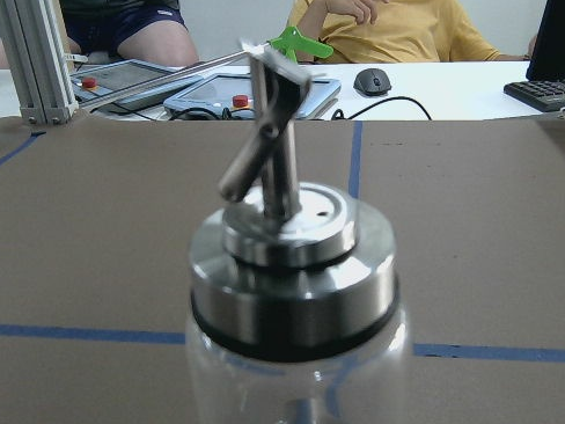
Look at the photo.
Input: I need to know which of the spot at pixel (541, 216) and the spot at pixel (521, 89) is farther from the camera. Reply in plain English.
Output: When the spot at pixel (541, 216) and the spot at pixel (521, 89) are compared by camera distance, the farther is the spot at pixel (521, 89).
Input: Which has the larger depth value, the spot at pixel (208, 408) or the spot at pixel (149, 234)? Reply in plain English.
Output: Comparing the spot at pixel (208, 408) with the spot at pixel (149, 234), the object at greater depth is the spot at pixel (149, 234).
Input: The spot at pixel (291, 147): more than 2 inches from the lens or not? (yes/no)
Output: Yes
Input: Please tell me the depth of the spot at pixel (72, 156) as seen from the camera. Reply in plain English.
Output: The estimated depth of the spot at pixel (72, 156) from the camera is 24.4 inches.
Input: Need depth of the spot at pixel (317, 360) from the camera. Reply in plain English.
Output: Measured from the camera, the spot at pixel (317, 360) is 4.7 inches away.
